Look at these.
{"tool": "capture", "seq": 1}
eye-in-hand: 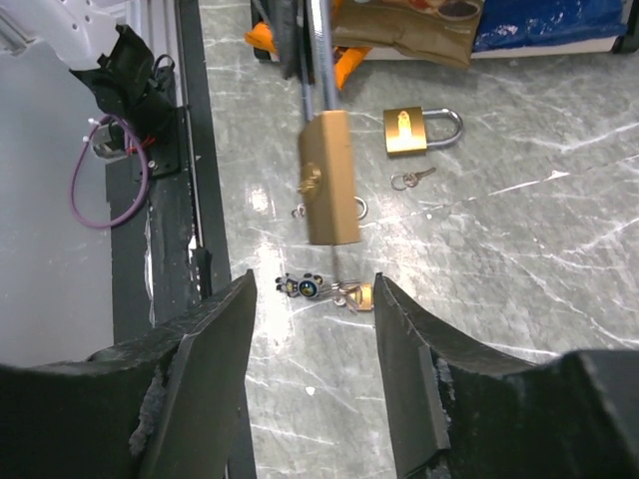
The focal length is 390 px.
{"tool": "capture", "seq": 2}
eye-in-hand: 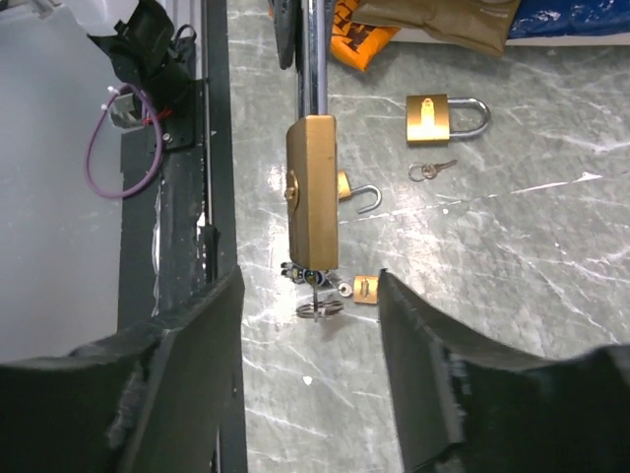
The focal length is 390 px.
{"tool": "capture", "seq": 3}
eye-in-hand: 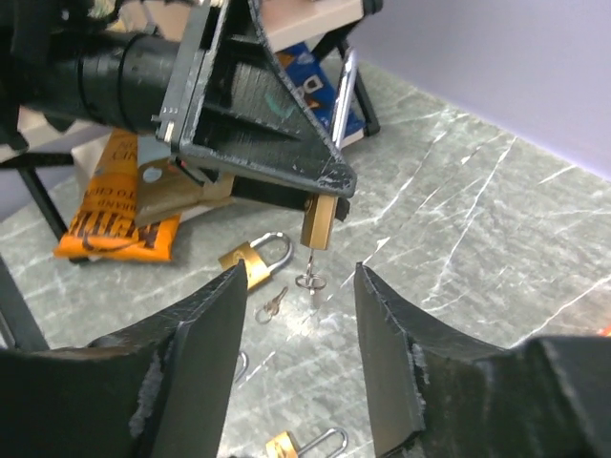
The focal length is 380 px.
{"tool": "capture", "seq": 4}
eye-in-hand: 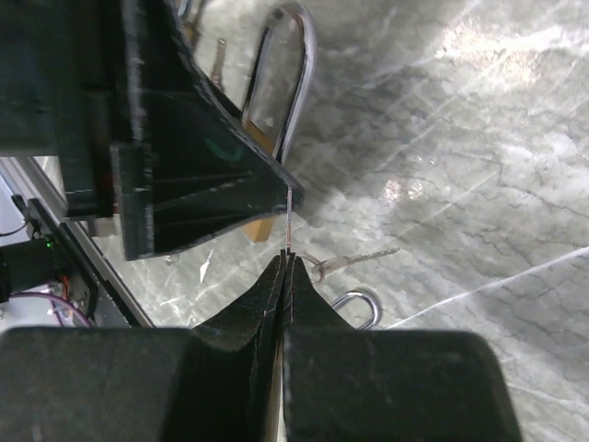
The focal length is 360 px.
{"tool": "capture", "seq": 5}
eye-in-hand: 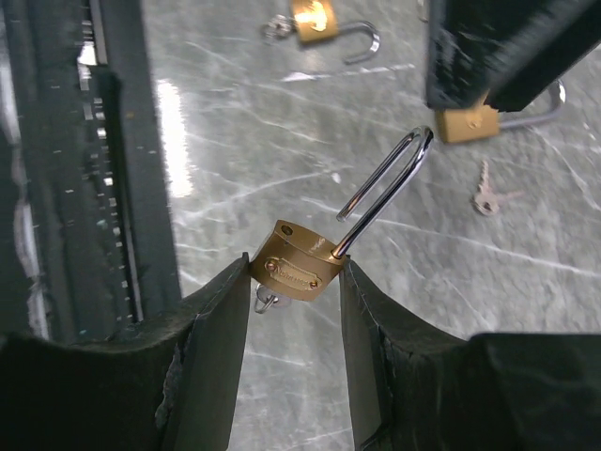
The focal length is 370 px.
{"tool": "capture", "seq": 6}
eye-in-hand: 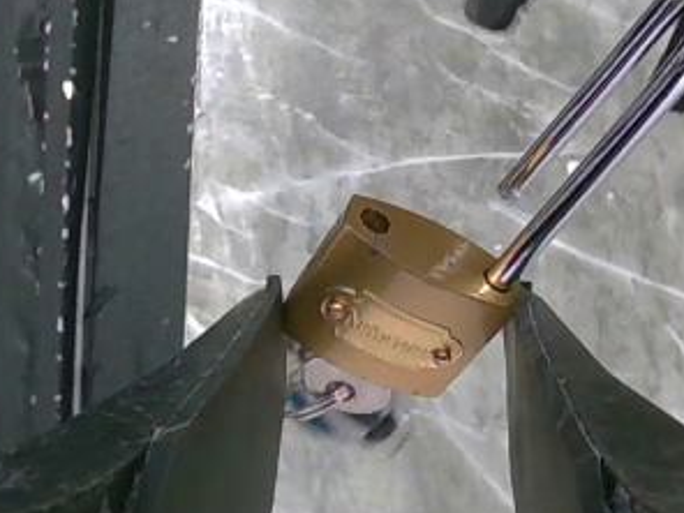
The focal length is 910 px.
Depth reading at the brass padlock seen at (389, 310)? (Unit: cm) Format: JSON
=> {"estimate_cm": 13.6}
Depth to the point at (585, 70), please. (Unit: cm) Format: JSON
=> {"estimate_cm": 31.4}
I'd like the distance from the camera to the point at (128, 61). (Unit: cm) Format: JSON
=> {"estimate_cm": 32.1}
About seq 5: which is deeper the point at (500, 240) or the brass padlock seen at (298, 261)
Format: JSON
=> {"estimate": "point at (500, 240)"}
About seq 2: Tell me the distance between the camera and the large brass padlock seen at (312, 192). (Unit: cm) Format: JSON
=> {"estimate_cm": 11.3}
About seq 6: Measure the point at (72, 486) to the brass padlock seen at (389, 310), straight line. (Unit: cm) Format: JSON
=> {"estimate_cm": 6.7}
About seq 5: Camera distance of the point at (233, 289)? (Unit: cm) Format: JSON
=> {"estimate_cm": 11.3}
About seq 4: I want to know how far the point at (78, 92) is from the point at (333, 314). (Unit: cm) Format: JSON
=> {"estimate_cm": 9.9}
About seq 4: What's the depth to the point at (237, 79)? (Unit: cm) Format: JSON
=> {"estimate_cm": 23.3}
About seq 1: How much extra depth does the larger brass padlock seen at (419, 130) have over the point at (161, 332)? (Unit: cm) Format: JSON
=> {"estimate_cm": 41.0}
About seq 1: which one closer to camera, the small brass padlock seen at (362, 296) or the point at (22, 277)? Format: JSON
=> {"estimate": "small brass padlock seen at (362, 296)"}
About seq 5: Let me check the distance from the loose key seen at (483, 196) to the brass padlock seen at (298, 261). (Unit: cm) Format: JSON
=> {"estimate_cm": 23.3}
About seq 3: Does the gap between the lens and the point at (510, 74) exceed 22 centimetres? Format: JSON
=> {"estimate": true}
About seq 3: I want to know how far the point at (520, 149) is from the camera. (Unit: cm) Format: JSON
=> {"estimate_cm": 57.4}
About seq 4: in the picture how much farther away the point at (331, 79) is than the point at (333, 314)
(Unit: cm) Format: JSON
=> {"estimate_cm": 10.4}
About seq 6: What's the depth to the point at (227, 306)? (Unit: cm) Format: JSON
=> {"estimate_cm": 31.9}
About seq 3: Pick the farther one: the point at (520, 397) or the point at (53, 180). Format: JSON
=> {"estimate": "point at (53, 180)"}
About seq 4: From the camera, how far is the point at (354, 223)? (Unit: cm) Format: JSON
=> {"estimate_cm": 20.0}
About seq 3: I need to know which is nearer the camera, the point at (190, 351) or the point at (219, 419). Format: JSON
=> {"estimate": "point at (190, 351)"}
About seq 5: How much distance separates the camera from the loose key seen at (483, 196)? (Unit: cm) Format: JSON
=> {"estimate_cm": 30.8}
